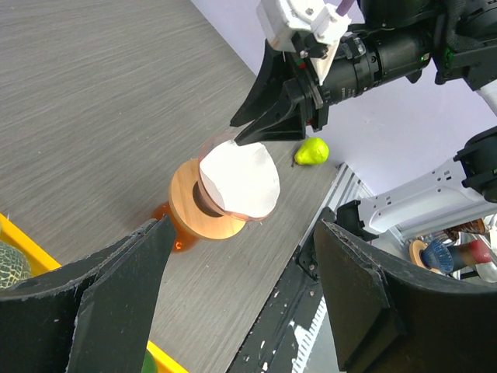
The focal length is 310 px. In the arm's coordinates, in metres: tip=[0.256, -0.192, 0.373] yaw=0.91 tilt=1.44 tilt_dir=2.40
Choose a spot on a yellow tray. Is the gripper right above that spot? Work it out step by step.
Yellow tray: at (42, 263)
Where the gripper would land: (101, 317)
Error right in the picture: about -0.086 m
Error up in the picture: about 0.044 m
Picture right, in the arm's axes = (cos(yaw), sin(yaw)) = (cos(0.91), sin(0.91)) = (0.614, 0.790)
Picture up, in the arm's axes = (-sin(yaw), cos(yaw)) = (-0.790, 0.614)
Move = error right * picture right + error up * picture up = -0.086 * (0.614, 0.790) + 0.044 * (-0.790, 0.614) = (-0.088, -0.041) m
Goal = tip + move = (0.256, -0.192) + (-0.088, -0.041) = (0.168, -0.233) m
Distance to move = sqrt((-0.088)^2 + (-0.041)^2) = 0.097 m
Lined up (within 0.02 m)? 0.097 >= 0.02, so no
